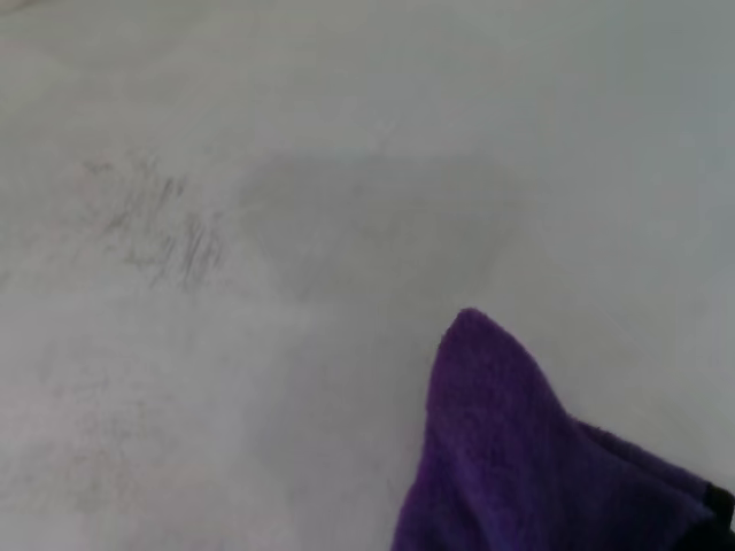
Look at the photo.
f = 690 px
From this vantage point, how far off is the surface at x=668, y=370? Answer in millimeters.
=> It's 243 mm away.
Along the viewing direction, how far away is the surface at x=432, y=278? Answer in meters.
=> Maybe 0.26 m.
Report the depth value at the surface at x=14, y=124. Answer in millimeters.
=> 285 mm from the camera.
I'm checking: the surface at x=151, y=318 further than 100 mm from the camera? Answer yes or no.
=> yes
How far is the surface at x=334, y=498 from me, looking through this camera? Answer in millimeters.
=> It's roughly 222 mm from the lens.
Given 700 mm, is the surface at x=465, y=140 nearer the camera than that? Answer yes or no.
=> yes
